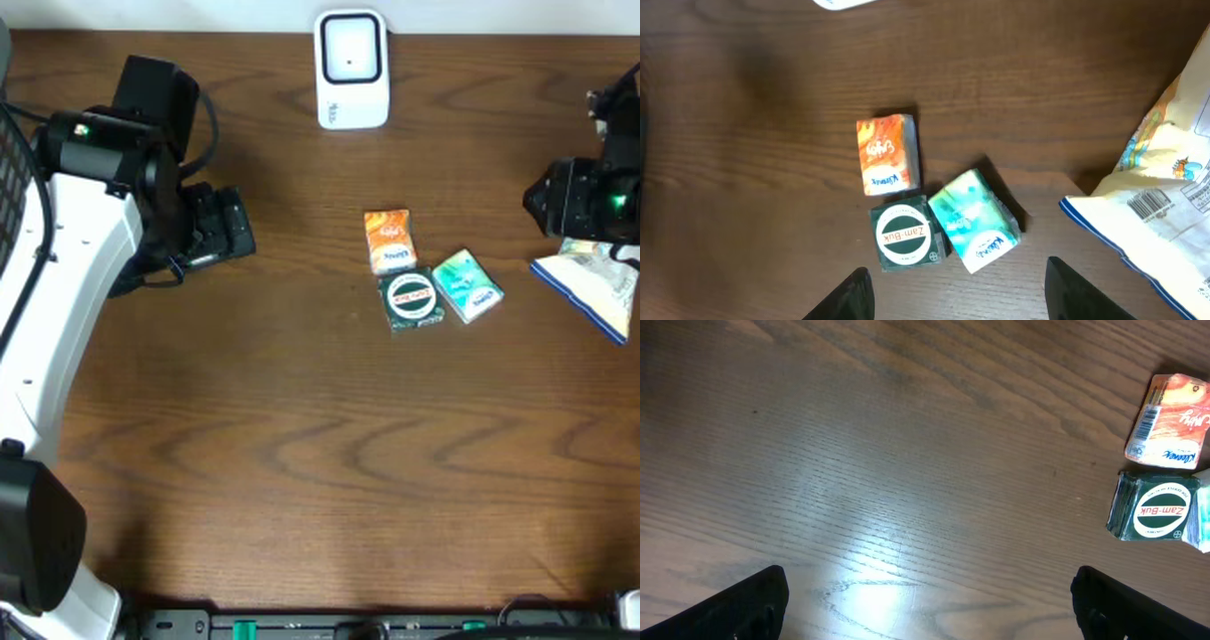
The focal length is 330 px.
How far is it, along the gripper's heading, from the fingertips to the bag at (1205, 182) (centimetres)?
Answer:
The bag at (1205, 182) is 12.1 centimeters ahead.
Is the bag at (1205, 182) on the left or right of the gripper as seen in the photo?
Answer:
Right, as far as I can tell.
